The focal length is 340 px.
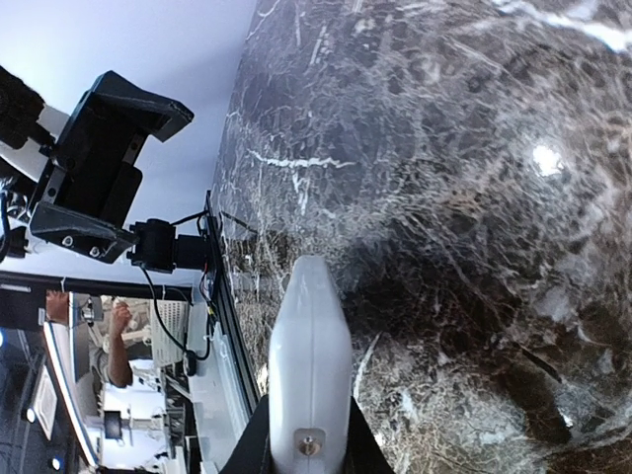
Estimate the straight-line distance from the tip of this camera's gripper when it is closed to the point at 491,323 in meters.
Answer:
0.07

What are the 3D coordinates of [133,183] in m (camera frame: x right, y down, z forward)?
(-0.125, -0.040, 0.222)

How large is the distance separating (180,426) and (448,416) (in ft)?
11.88

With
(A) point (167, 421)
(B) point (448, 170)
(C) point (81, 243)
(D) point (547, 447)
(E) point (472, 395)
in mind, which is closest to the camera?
(D) point (547, 447)

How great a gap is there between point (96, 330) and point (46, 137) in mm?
1113

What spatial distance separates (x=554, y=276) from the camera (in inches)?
3.23

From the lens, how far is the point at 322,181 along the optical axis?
0.750 feet

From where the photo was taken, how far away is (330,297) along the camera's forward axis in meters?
0.09

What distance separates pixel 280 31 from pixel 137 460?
387.5 cm

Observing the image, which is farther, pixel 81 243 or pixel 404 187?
pixel 81 243

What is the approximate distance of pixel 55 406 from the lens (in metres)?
3.80

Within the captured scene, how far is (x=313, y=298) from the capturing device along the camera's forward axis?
83 millimetres

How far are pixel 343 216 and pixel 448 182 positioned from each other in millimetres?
83

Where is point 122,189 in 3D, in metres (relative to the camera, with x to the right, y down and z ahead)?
(-0.131, -0.035, 0.216)

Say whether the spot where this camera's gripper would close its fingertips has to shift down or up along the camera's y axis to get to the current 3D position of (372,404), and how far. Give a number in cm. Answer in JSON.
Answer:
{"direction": "down", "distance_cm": 3.2}

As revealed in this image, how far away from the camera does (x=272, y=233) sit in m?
0.31

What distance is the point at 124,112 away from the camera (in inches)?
7.67

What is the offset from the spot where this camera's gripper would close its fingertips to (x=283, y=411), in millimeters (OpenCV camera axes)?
(-5, -18, -34)

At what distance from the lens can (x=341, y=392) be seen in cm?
6.1

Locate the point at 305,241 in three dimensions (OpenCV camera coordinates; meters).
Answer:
(-0.001, 0.003, 0.245)

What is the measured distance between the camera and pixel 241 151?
1.550 feet

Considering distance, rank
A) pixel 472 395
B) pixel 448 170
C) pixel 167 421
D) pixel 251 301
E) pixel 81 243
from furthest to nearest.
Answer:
pixel 167 421 → pixel 251 301 → pixel 81 243 → pixel 448 170 → pixel 472 395

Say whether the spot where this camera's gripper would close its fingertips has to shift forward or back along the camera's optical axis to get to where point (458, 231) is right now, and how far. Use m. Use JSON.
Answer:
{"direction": "forward", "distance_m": 0.026}

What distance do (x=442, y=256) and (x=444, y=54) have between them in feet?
0.29

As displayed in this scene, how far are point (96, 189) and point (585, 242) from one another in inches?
10.32

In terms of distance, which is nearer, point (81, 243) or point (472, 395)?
point (472, 395)

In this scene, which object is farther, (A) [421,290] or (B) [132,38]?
(B) [132,38]
